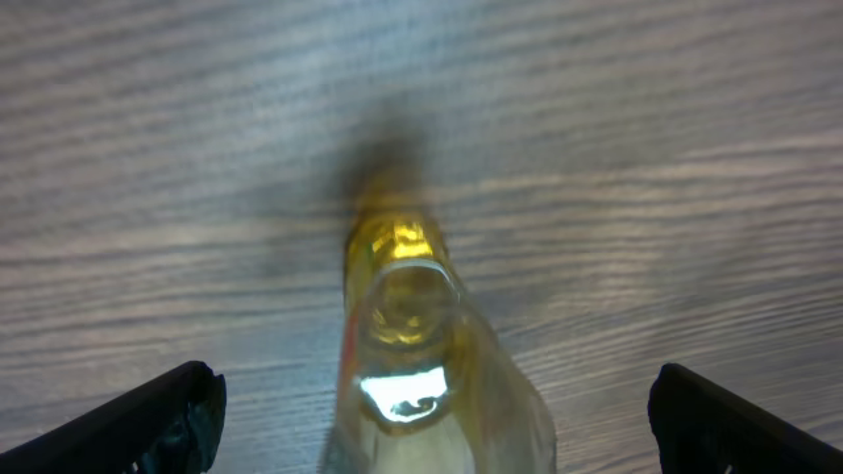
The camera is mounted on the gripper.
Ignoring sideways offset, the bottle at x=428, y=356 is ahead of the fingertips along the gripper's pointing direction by 9 cm.
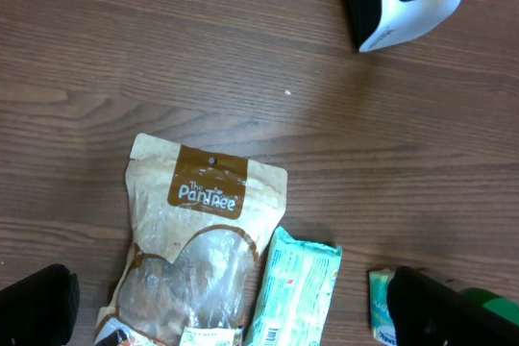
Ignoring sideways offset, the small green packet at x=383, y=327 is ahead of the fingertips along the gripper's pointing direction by 15 cm.
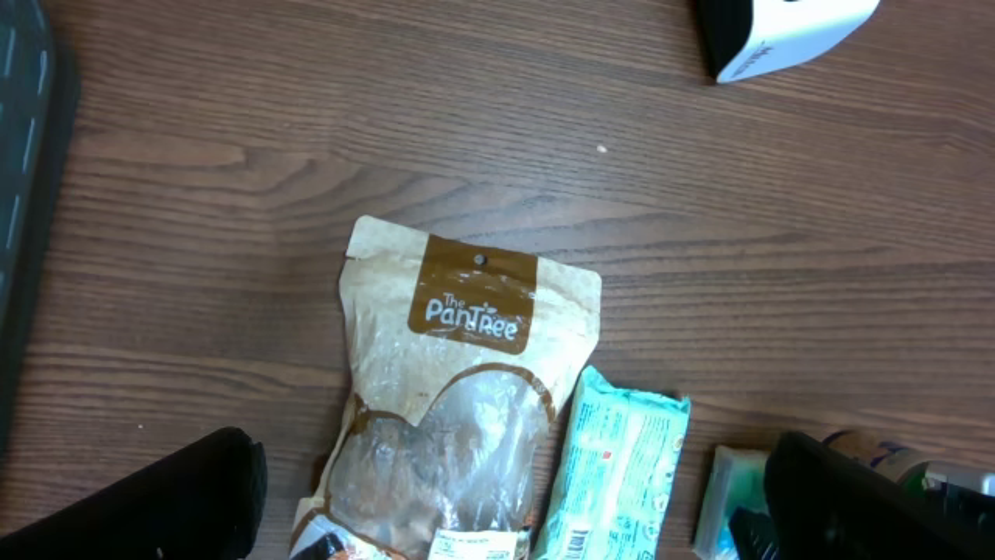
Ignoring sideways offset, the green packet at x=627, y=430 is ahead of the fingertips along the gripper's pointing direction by 16 cm.
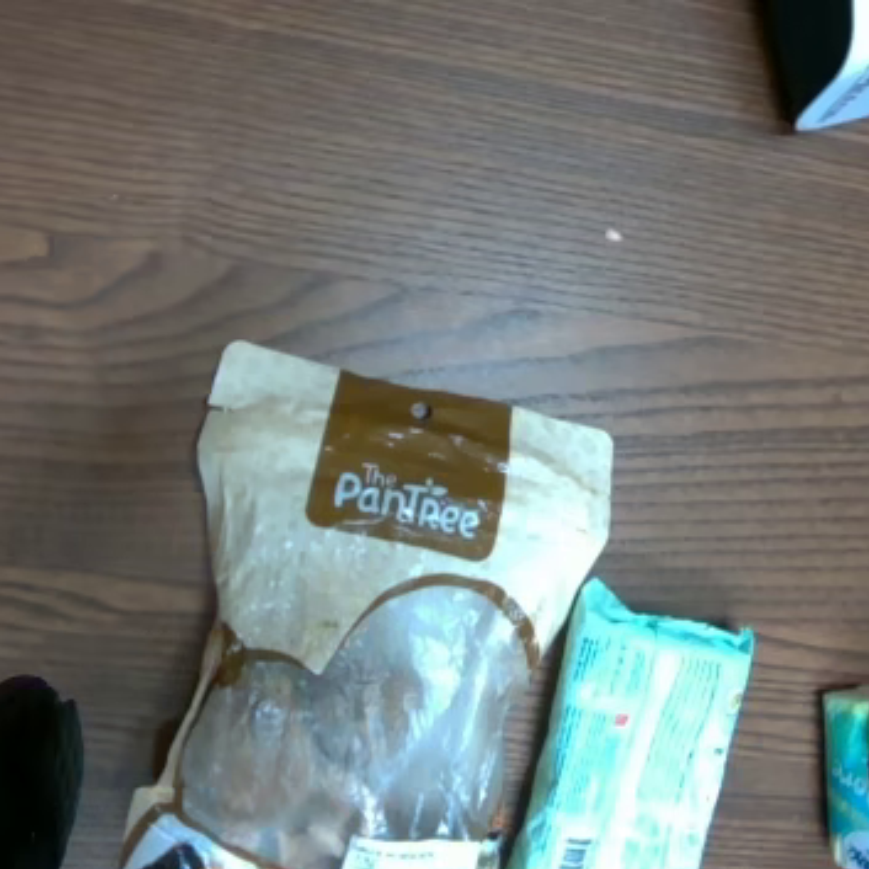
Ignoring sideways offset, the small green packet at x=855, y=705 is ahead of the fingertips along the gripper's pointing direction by 18 cm.
